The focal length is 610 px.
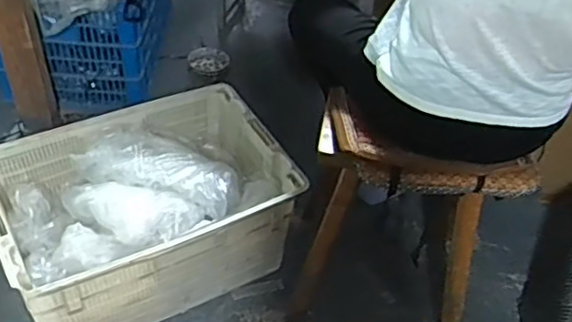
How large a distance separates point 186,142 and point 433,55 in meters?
0.75

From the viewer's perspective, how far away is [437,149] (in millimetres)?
1220

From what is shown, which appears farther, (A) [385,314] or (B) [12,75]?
(B) [12,75]

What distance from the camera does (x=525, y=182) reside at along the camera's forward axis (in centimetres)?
115.7

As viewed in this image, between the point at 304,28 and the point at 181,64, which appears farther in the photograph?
the point at 181,64

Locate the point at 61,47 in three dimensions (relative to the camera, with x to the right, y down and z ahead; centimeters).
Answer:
(-67.0, -33.6, 185.8)

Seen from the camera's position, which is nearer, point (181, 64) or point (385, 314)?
point (385, 314)

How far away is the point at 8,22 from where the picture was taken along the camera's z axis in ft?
5.29

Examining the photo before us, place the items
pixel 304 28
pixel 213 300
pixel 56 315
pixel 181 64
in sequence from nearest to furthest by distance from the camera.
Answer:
pixel 56 315 → pixel 304 28 → pixel 213 300 → pixel 181 64

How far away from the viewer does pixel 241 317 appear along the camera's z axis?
1.48 meters

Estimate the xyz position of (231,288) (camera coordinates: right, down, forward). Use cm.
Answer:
(-13.4, 31.4, 149.3)

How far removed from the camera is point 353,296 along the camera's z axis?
59.66 inches

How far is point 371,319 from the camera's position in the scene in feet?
4.90

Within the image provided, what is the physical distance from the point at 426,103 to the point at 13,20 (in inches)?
44.32

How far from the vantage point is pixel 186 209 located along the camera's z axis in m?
1.34

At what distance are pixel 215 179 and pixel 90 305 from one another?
1.218ft

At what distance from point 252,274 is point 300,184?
284 mm

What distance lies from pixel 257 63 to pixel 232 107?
0.64 metres

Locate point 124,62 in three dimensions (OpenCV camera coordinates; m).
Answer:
(-0.484, -0.296, 1.869)

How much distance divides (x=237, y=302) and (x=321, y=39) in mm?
668

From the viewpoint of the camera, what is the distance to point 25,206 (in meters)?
1.46

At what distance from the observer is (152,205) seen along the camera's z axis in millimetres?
1327

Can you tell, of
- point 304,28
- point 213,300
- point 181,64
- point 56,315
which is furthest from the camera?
point 181,64
